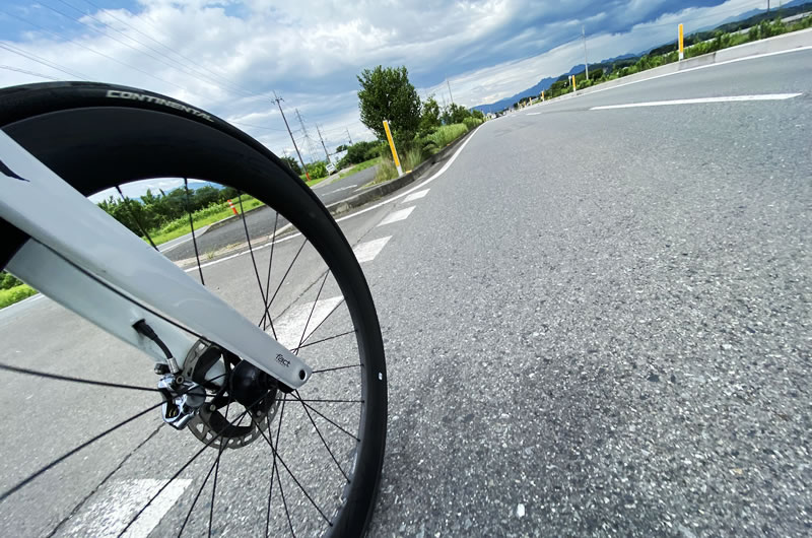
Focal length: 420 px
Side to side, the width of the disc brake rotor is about 5.9 inches.
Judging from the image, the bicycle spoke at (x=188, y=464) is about 10.5 inches long.
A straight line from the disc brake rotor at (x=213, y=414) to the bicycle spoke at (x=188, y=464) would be 3.4 inches long.
